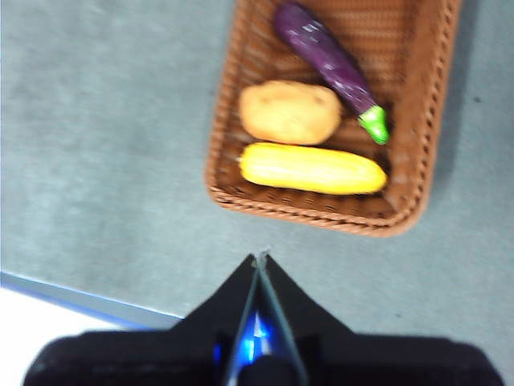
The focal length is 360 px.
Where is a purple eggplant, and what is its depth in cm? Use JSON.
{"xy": [327, 63], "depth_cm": 33.5}
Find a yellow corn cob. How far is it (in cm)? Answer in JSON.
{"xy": [313, 168], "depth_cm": 32.4}
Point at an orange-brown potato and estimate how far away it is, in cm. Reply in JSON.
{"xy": [290, 111], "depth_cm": 31.8}
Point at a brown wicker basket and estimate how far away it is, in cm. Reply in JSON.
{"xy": [418, 121], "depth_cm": 29.4}
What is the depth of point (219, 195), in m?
0.337
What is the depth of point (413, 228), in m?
0.338
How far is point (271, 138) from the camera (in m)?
0.338
